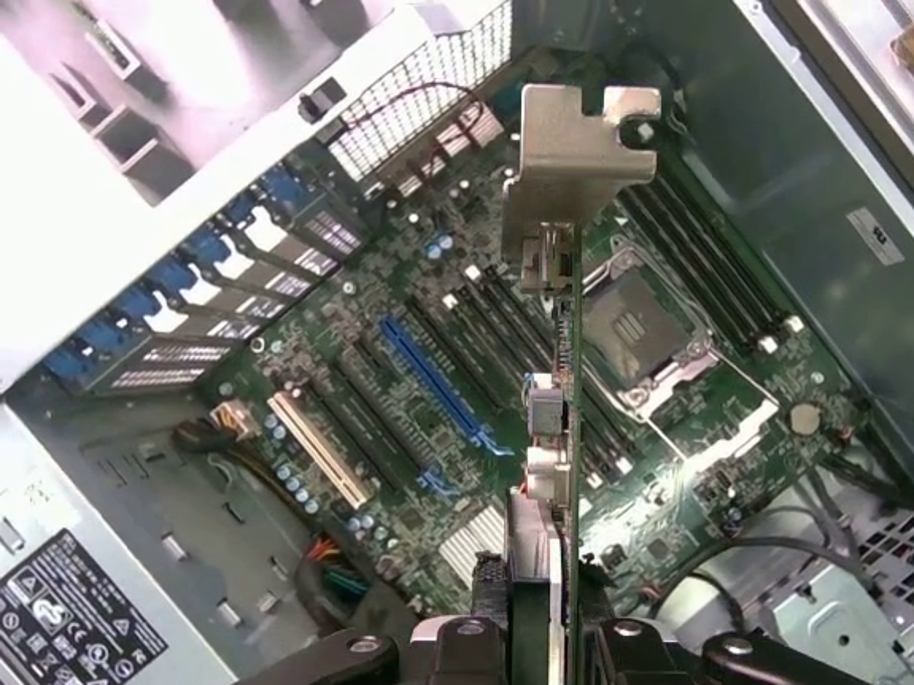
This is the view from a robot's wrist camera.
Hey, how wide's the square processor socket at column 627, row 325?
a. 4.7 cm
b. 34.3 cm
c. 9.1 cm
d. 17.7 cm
a. 4.7 cm
